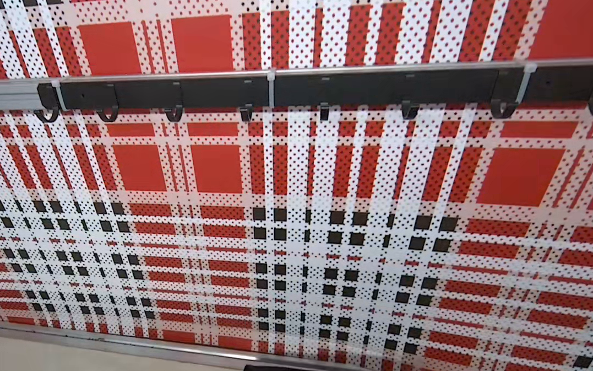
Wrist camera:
distant one of pixel (560, 156), pixel (67, 231) - Pixel (67, 231).
distance camera to pixel (443, 352) - 63.3 centimeters.
range to pixel (168, 229) - 56.1 centimeters.
distance from pixel (560, 156) to pixel (341, 265) - 27.8 centimeters.
pixel (507, 367) z distance from camera - 62.5 centimeters.
estimated depth of pixel (341, 265) - 57.7 centimeters.
